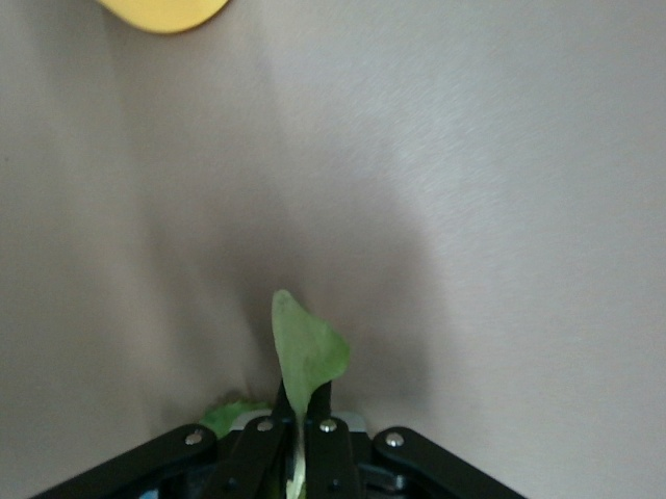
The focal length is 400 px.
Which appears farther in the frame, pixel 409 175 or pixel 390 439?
pixel 409 175

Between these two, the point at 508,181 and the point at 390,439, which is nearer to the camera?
the point at 390,439

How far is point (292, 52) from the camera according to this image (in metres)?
0.157

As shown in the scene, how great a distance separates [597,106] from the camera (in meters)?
0.151

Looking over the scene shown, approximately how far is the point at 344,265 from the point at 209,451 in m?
0.083

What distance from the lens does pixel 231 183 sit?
6.45 inches

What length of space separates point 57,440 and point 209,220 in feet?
0.409

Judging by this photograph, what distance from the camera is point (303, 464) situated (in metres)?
0.129

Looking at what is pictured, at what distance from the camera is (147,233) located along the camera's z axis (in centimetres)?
16.8

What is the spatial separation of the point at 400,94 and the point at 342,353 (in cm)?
10.5

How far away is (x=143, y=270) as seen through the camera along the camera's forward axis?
170 millimetres

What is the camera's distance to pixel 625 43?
0.487ft

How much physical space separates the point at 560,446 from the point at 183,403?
6.34 inches

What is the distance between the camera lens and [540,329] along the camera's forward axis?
0.162 metres

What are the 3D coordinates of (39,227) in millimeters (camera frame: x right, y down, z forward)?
(-128, -10, 172)

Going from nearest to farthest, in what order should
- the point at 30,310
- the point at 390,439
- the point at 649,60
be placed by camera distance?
1. the point at 390,439
2. the point at 649,60
3. the point at 30,310

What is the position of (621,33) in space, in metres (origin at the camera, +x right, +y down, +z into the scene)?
(0.106, -0.081, 0.148)

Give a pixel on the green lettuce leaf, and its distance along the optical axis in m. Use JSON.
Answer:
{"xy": [305, 358], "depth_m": 0.145}
